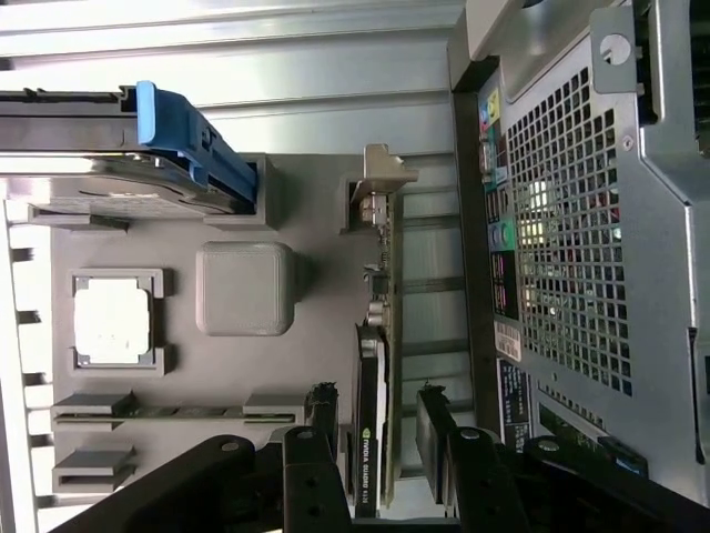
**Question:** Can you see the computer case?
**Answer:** Yes

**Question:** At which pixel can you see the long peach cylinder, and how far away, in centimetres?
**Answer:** There isn't a long peach cylinder in this view.

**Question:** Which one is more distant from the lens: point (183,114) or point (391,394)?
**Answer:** Point (391,394)

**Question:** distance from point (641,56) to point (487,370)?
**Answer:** 18.4 cm

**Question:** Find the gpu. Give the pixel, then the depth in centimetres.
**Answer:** (368,366), 19.8 cm

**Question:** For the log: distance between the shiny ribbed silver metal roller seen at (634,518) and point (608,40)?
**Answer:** I don't see any shiny ribbed silver metal roller in this image.

